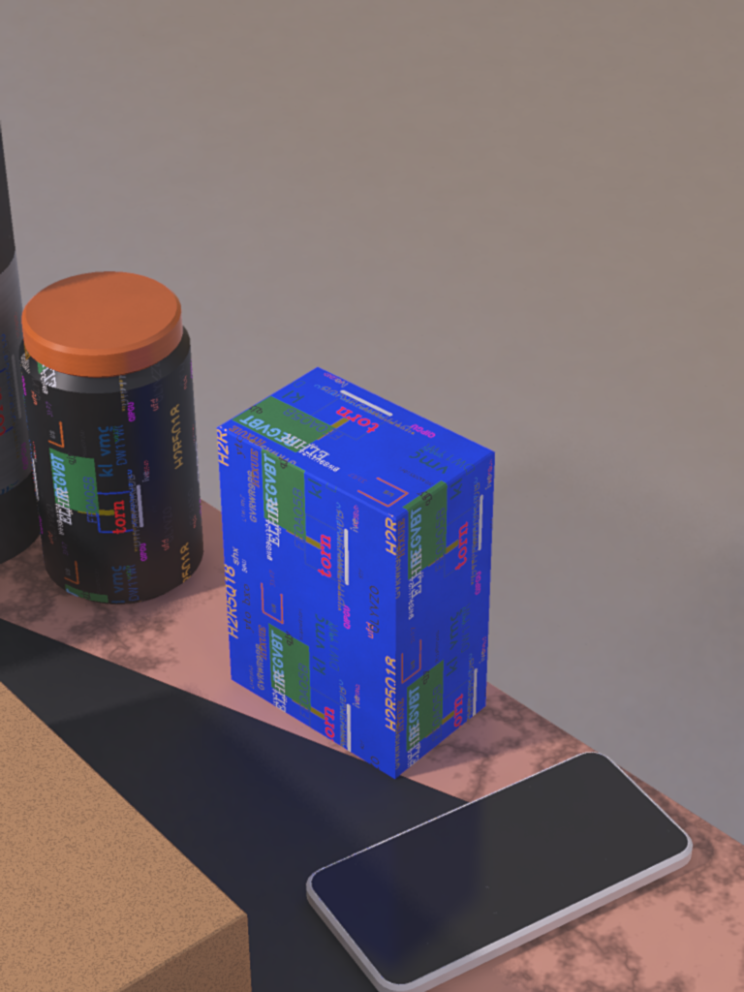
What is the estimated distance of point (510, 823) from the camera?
0.886 metres

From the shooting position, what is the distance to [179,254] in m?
3.058

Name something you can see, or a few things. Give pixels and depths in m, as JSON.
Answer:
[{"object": "phone", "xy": [496, 873], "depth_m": 0.863}]

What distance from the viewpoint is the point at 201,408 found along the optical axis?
2.732 meters

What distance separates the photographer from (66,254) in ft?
10.036

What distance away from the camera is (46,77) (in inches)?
139.45

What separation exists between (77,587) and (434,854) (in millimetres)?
241

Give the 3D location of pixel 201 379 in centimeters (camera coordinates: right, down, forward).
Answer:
(-22.5, -15.4, 278.8)

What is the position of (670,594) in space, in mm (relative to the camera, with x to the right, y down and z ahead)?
(343, 113, 2418)

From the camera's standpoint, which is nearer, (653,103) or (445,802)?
(445,802)

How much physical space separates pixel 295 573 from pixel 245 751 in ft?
0.299

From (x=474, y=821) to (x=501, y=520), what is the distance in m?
1.654

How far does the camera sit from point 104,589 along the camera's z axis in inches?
39.59

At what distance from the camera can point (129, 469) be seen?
0.966 m

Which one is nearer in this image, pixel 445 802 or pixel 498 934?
pixel 498 934

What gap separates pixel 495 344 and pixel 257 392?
0.339 m

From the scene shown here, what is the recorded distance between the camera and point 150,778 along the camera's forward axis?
3.020 ft

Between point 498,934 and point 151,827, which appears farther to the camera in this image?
point 498,934
